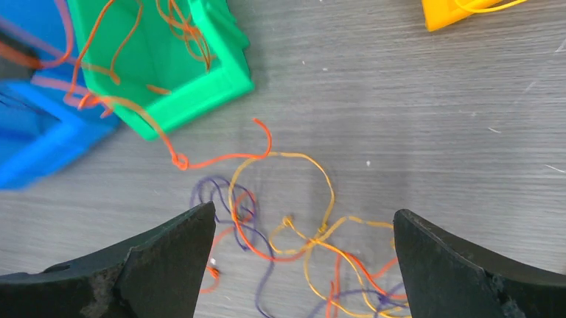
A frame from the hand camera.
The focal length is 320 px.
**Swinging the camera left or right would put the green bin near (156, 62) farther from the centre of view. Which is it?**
Right

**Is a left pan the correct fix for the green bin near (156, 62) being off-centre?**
Yes

